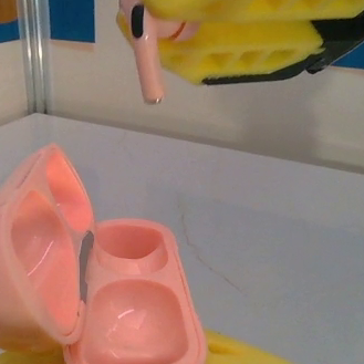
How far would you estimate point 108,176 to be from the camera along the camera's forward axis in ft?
1.828

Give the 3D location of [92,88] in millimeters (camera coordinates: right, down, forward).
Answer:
(-166, -173, 791)

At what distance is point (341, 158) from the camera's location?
2.222ft

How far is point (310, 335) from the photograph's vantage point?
1.078 ft

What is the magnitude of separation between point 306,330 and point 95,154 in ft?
1.295

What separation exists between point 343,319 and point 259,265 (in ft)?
0.271

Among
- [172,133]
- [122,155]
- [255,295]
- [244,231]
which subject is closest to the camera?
[255,295]

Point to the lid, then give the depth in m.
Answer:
[10, 261], 0.052 m

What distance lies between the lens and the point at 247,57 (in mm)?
138

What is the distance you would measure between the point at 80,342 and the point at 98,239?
0.034 m

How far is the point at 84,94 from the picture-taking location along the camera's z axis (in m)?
0.803

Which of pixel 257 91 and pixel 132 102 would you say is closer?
pixel 257 91

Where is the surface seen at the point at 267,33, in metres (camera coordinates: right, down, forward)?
(0.024, -0.043, 0.131)

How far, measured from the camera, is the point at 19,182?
7.0cm

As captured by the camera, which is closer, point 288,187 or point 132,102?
point 288,187

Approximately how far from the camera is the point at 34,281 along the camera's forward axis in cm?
6.2

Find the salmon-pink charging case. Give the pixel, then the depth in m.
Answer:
[132,349], 0.065 m

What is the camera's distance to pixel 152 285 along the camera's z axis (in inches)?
3.05

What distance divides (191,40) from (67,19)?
72.0cm
